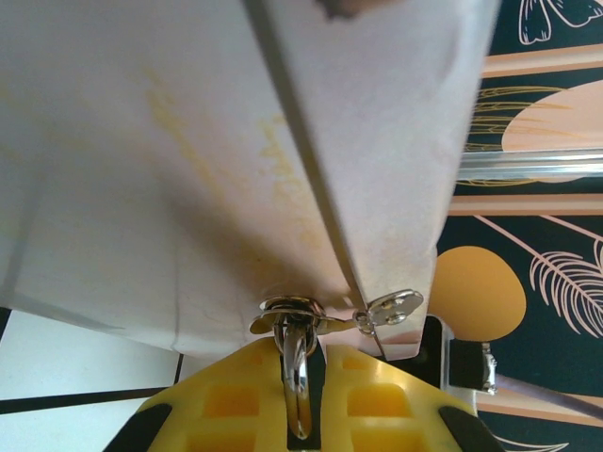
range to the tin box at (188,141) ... 4.1 centimetres
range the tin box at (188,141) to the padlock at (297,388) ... 5.2 centimetres
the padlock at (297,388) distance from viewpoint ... 7.1 centimetres
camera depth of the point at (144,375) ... 16.8 centimetres
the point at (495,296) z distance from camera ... 66.8 centimetres
